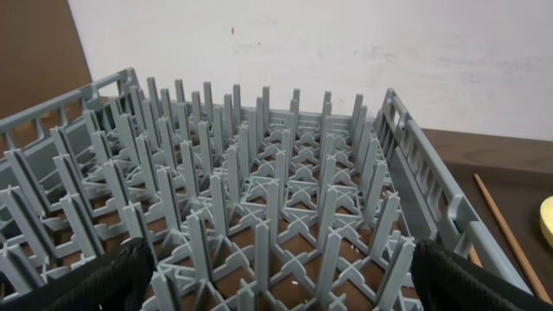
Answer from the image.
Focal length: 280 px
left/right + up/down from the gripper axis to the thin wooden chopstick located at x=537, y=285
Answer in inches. 9.9 in to the right, 6.3 in down
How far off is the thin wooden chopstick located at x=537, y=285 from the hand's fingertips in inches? around 12.7 in
